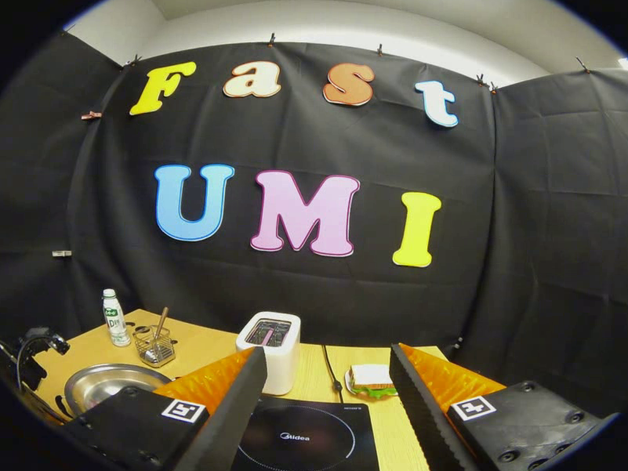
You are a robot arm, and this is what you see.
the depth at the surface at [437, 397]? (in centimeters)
7.5 cm
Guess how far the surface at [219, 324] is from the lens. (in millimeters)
915 mm
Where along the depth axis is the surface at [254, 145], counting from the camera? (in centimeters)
88.8 cm
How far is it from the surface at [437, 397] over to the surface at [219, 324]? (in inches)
39.4 in
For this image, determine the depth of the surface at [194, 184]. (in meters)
0.865 m
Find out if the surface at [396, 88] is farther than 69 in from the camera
no
